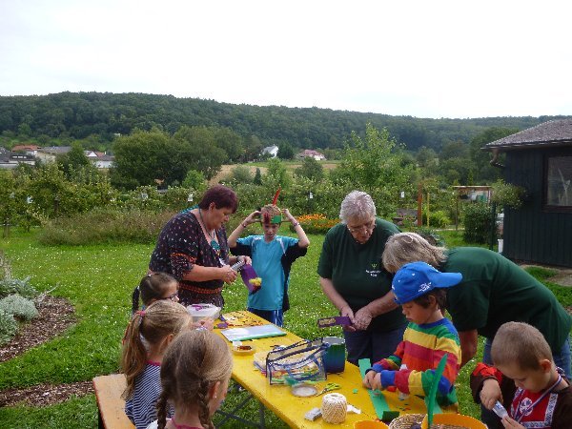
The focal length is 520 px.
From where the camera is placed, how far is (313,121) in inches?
2512

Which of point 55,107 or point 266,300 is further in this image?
point 55,107

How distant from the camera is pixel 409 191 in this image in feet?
78.1

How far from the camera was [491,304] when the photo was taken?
2416 mm

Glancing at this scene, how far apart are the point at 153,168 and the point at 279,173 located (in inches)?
844

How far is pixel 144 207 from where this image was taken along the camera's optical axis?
18625 millimetres

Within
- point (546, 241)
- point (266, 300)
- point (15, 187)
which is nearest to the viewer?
point (266, 300)

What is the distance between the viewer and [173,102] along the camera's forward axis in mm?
63312

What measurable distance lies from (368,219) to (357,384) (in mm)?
988

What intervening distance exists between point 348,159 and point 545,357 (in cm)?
2017

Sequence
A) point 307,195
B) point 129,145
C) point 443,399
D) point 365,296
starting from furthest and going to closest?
1. point 129,145
2. point 307,195
3. point 365,296
4. point 443,399

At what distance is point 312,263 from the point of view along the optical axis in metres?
11.6

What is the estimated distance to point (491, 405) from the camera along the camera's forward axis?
2092 millimetres

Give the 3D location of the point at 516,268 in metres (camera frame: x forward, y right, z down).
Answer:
(2.47, 1.09, 0.26)

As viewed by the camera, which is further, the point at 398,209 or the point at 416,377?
the point at 398,209

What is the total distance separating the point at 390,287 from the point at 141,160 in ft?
166

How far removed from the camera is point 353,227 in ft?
10.5

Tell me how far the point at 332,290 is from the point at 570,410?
174 centimetres

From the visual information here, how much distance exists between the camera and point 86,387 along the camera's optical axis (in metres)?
4.81

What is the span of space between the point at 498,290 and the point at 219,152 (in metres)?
54.8

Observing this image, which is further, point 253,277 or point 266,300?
point 266,300

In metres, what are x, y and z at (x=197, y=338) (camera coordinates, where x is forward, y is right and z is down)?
(1.80, -0.31, 0.43)

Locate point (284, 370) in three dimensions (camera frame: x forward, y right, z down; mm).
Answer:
(2697, -7, 808)
